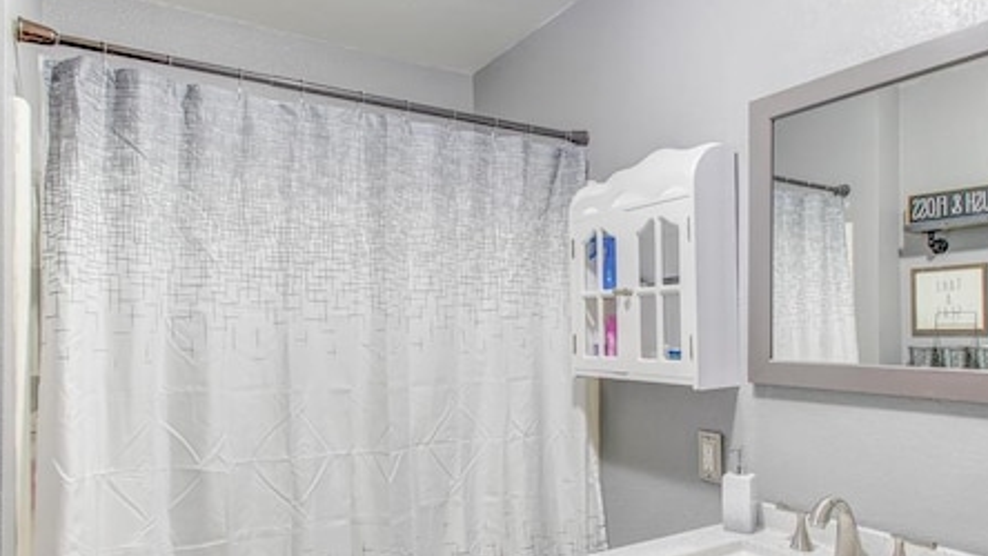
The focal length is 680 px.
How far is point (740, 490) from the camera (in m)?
1.634
